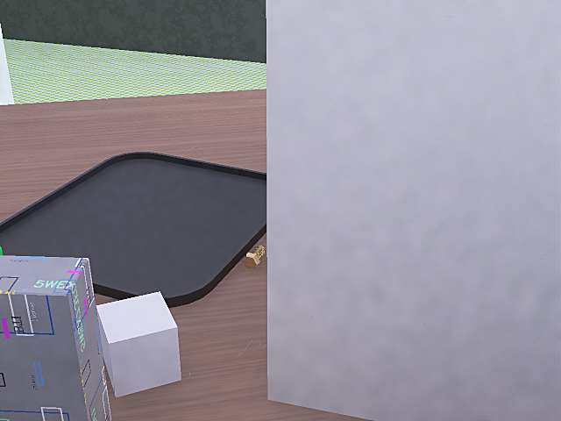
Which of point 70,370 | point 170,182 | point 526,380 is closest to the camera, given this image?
point 70,370

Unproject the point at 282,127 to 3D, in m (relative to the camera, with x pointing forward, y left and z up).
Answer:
(0.450, -0.001, 0.053)

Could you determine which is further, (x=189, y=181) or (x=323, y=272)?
(x=189, y=181)

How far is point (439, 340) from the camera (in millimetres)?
490

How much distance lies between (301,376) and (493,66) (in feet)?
0.90

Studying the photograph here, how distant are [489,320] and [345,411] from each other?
0.14 meters

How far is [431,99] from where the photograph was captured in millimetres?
416

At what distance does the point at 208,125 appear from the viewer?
43.72 inches

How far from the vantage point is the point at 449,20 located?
15.48 inches

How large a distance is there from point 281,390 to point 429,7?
1.026ft

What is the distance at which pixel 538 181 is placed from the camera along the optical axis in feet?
1.38

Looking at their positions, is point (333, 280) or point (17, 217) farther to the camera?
point (17, 217)

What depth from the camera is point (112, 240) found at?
0.78m

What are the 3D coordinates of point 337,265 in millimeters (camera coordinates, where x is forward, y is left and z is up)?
(485, -39, -38)

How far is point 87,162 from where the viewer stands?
97.8cm

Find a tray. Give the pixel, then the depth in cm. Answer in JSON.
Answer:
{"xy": [147, 224], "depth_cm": 81.1}

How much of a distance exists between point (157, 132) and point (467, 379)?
27.94 inches

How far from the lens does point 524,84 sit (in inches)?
15.66

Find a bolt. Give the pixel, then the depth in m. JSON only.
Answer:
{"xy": [253, 258], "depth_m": 0.725}
